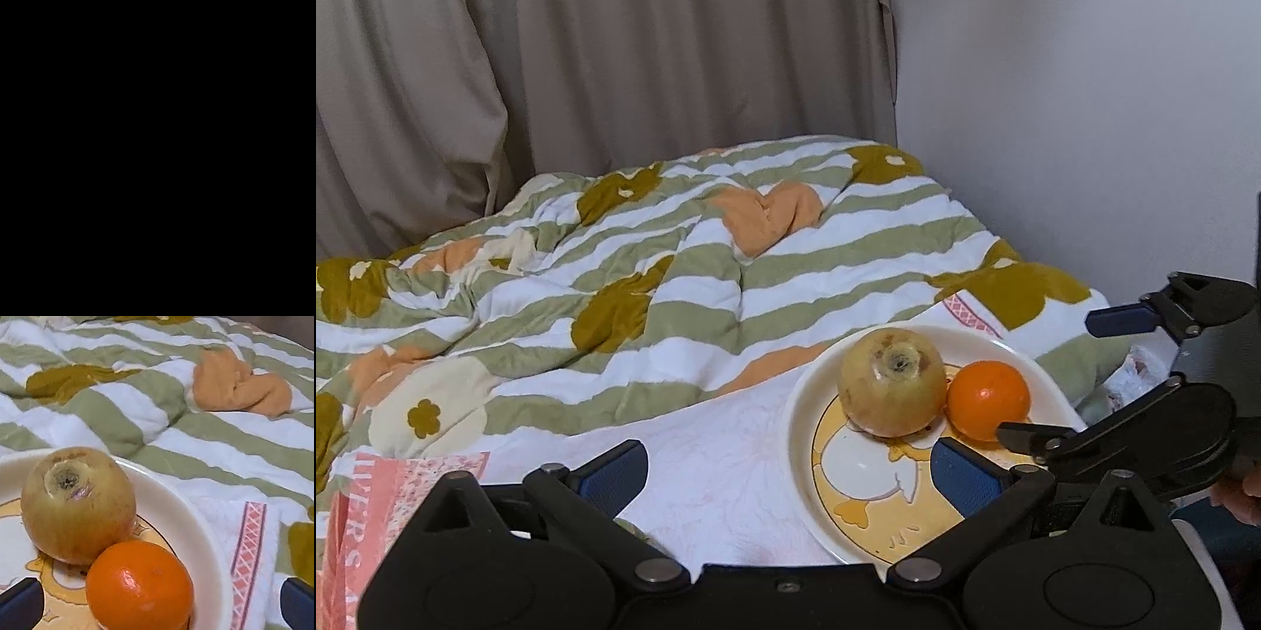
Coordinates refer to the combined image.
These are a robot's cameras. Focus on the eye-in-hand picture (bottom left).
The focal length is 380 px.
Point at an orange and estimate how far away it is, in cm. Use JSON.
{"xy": [139, 591], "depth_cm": 18.5}
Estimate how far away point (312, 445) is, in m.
0.67
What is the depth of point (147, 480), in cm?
25.9
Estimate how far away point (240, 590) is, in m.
0.24
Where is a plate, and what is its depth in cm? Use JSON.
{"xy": [215, 566], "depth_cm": 21.8}
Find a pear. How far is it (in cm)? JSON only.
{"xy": [78, 505], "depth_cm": 20.1}
